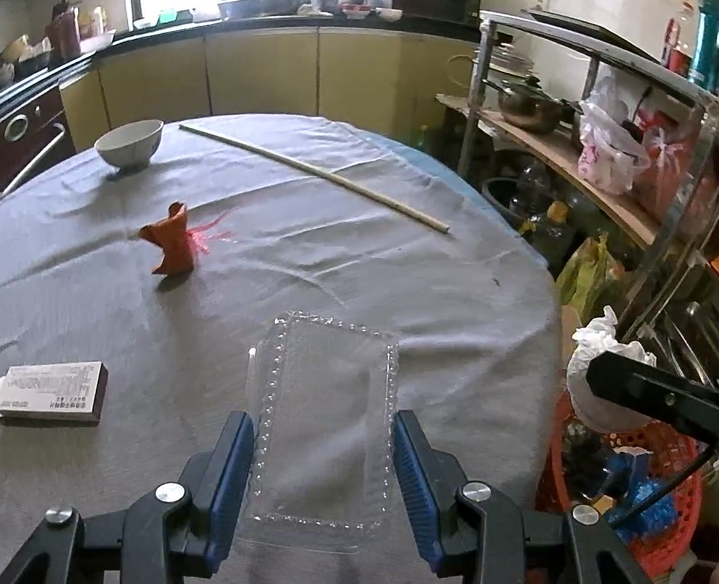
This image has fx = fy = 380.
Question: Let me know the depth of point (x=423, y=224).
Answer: Along the camera's viewing axis, point (x=423, y=224) is 17.0 inches out.

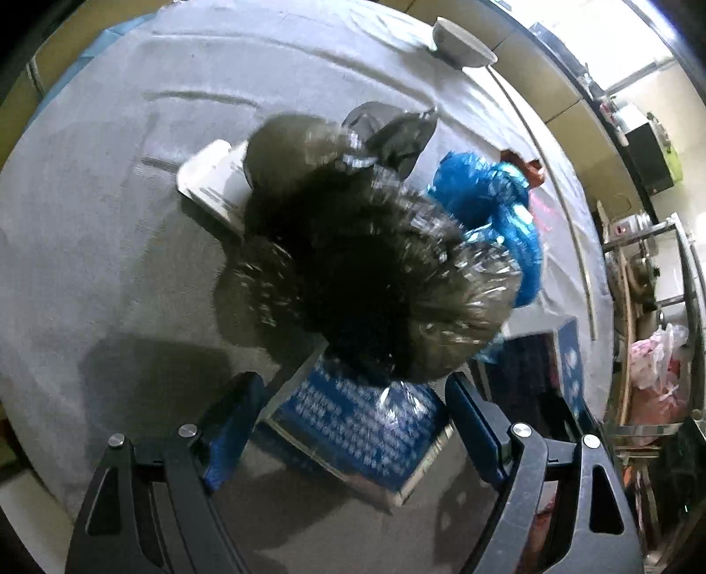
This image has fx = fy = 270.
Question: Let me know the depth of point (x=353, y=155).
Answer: Along the camera's viewing axis, point (x=353, y=155) is 3.1 inches out.

